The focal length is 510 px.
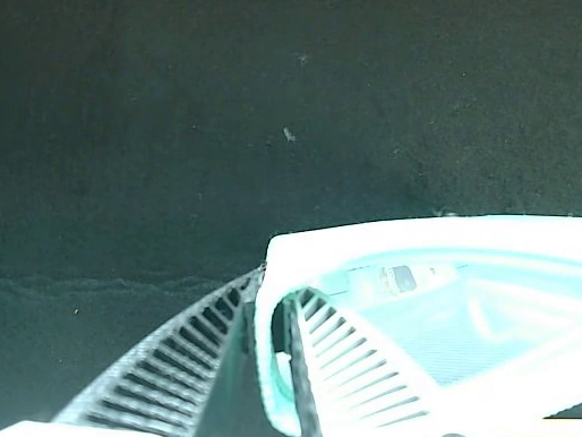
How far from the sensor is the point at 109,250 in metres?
0.293

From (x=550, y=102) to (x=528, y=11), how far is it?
5.7cm

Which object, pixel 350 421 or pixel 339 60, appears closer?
pixel 350 421

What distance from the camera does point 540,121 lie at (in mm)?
291

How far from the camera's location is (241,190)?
0.294 meters

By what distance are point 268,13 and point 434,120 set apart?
0.117 meters

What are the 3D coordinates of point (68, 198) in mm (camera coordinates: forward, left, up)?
(297, 126, 11)

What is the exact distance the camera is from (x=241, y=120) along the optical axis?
0.297 metres

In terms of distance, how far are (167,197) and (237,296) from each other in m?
0.173

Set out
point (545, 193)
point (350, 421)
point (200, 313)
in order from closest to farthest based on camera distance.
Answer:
1. point (350, 421)
2. point (200, 313)
3. point (545, 193)

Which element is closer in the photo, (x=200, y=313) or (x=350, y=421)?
(x=350, y=421)

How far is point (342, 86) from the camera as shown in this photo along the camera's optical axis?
11.71 inches

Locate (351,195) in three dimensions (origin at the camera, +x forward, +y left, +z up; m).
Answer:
(0.291, -0.035, 0.013)

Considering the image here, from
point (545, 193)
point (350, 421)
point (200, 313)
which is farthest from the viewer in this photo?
point (545, 193)

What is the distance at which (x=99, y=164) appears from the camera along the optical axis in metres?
0.298

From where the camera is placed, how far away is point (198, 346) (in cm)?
11.1

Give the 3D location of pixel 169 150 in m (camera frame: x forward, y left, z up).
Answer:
(0.297, 0.070, 0.039)

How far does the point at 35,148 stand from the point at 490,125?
26.3 cm

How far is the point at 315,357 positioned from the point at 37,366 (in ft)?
0.776

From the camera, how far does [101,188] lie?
0.297 meters

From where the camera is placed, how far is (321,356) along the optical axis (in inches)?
4.25

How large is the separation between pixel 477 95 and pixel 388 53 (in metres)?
0.057

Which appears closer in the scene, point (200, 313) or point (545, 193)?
point (200, 313)
